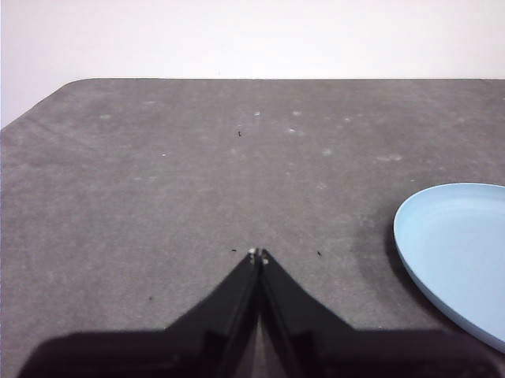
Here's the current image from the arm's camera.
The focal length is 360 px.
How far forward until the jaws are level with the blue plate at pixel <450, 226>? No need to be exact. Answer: 7 in along the approach axis.
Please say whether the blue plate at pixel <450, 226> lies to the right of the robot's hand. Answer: Yes
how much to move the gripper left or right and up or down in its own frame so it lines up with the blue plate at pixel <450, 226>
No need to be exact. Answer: Move the gripper 7 in right and 3 in down.
